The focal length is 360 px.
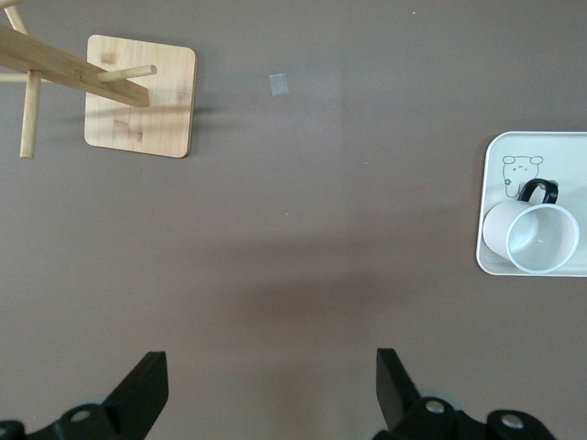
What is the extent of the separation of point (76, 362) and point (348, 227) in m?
0.527

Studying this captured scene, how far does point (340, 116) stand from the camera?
0.531m

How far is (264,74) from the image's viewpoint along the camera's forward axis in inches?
20.65

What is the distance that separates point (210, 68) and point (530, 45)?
0.464m

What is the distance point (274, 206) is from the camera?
0.557 metres

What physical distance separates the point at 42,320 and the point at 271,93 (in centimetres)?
54.4

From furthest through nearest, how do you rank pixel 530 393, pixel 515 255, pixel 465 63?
pixel 530 393, pixel 515 255, pixel 465 63

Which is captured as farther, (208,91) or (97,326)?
(97,326)

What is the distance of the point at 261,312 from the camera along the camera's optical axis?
588mm

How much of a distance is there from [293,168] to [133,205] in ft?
0.865

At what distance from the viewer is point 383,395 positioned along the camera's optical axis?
0.138m

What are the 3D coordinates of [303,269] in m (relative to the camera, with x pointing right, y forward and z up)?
(0.011, 0.573, -0.074)

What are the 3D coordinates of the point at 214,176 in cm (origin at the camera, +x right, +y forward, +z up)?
(-12.8, 55.3, 7.4)

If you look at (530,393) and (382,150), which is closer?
(382,150)

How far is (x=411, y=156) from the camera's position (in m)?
0.537

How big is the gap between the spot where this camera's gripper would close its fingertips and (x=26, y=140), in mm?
301

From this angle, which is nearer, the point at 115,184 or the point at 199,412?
the point at 115,184

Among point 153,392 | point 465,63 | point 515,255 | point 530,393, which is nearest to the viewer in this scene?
point 153,392

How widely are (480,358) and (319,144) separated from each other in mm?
442

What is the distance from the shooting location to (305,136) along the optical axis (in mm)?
537

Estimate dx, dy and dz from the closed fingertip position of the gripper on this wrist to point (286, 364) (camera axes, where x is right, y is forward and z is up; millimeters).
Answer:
(-6, 439, -177)

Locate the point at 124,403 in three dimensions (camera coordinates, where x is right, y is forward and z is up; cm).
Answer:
(-5.6, 11.4, -5.8)

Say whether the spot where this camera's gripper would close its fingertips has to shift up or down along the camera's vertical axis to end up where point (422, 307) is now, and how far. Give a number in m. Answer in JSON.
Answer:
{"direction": "down", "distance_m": 0.074}

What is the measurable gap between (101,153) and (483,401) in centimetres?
75.2

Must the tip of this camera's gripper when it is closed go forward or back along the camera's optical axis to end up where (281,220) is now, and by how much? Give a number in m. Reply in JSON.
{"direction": "forward", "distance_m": 0.397}

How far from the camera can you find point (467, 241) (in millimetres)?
556

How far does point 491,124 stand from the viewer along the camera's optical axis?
52.4cm
